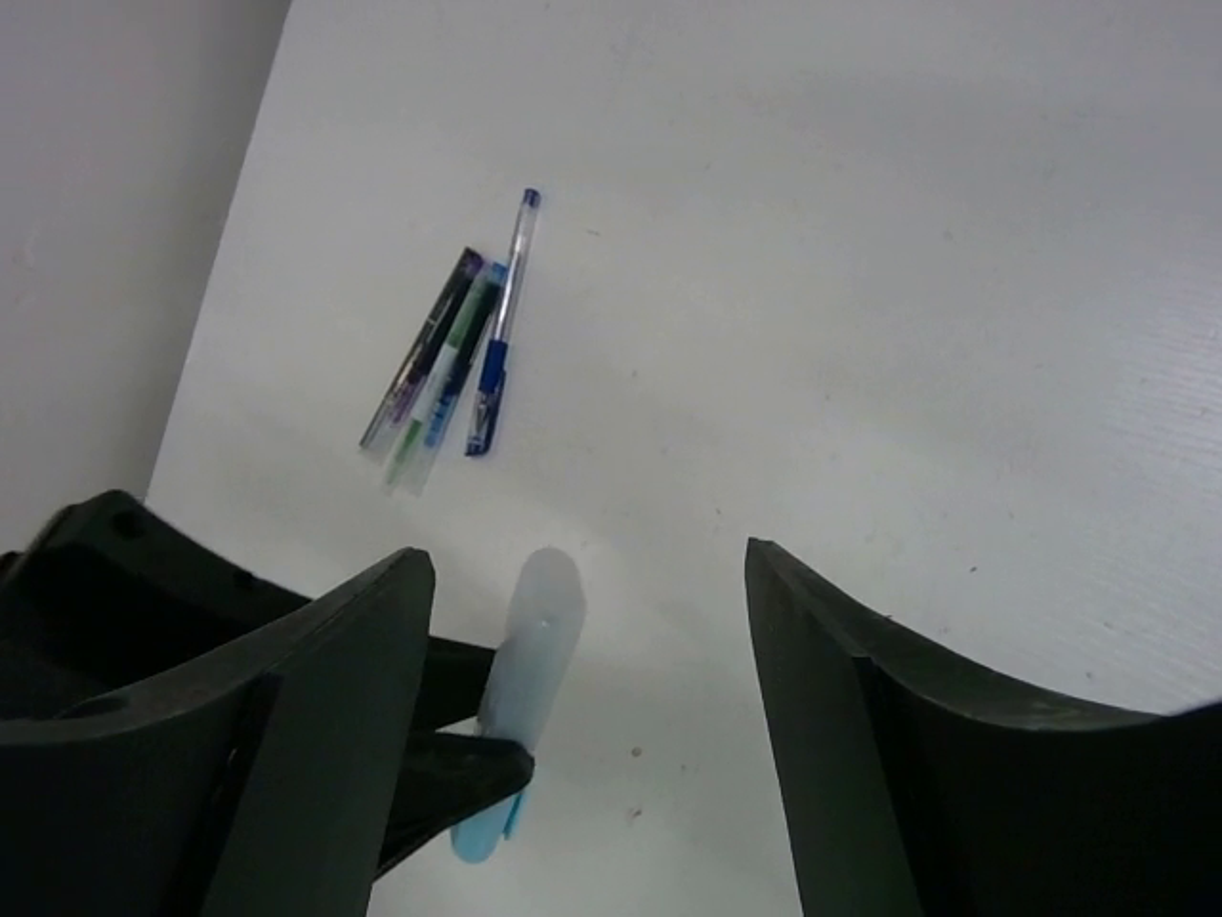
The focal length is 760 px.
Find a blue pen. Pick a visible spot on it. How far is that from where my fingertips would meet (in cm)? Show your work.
Where the fingertips would meet: pixel (588, 561), depth ~ 14.9 cm
Blue pen: pixel (489, 390), depth ~ 40.8 cm
Forward = object depth - fingertip depth = 40.8 - 14.9 = 25.9 cm
Right of the fingertips ~ -6.2 cm
Down from the fingertips ~ -5.9 cm
Straight-line distance = sqrt(forward**2 + right**2 + down**2) = sqrt(25.9**2 + (-6.2)**2 + (-5.9)**2) = 27.3 cm
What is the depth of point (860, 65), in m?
0.308
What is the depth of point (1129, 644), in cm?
23.6
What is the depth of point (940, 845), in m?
0.063
